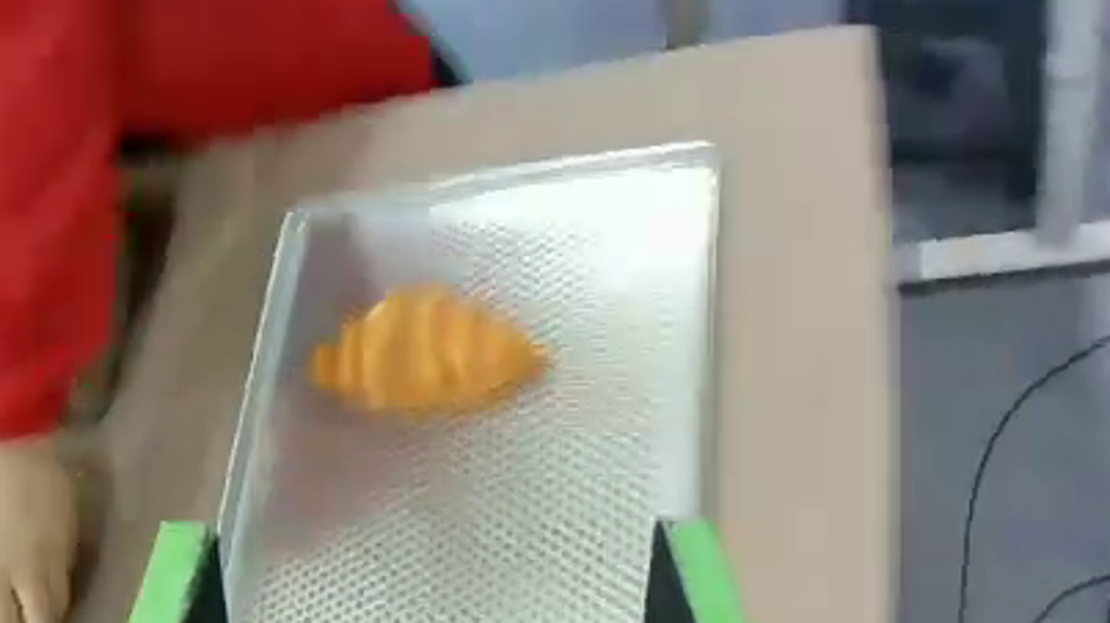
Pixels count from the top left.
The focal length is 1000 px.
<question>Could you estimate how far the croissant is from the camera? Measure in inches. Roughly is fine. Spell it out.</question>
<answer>Twenty-two inches.</answer>
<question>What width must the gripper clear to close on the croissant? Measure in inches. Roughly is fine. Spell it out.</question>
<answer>Three inches.</answer>
